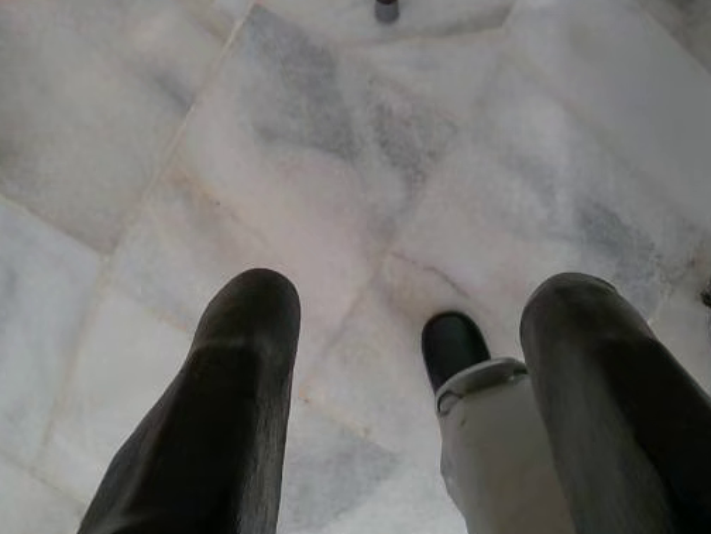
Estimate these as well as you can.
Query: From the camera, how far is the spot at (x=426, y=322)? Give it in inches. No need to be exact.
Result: Around 25in.
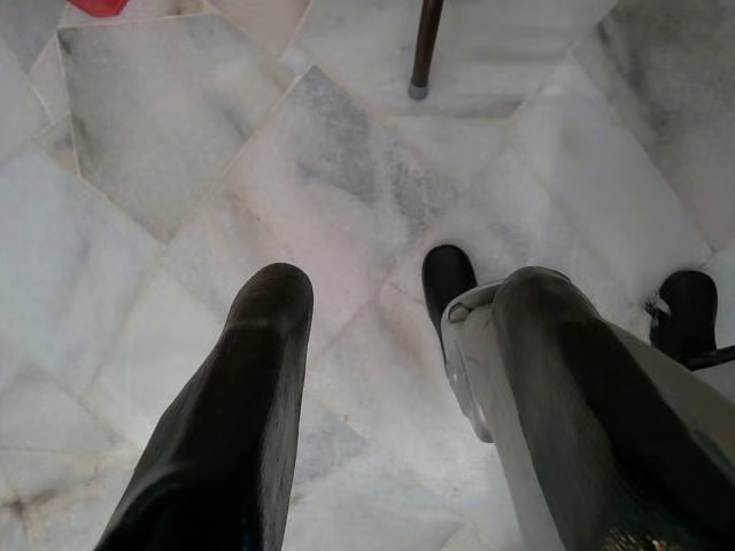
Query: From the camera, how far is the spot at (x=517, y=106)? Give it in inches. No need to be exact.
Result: Around 24in.
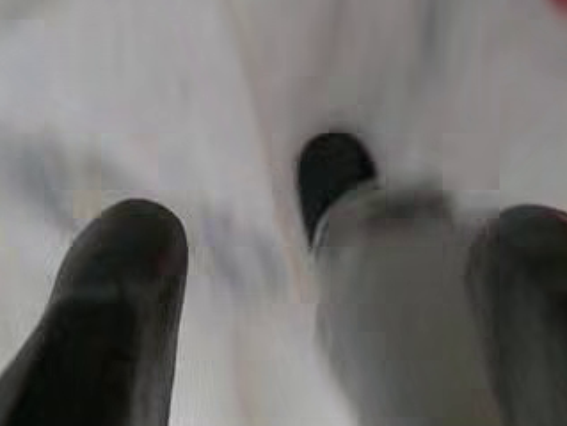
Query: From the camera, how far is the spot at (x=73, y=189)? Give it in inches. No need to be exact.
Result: Around 26in.
